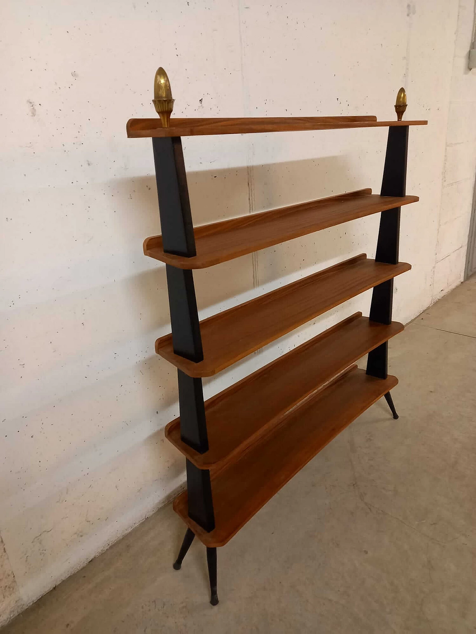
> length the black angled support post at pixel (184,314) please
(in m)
1.10 m.
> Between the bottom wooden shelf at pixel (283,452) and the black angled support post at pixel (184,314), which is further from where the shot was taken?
The bottom wooden shelf.
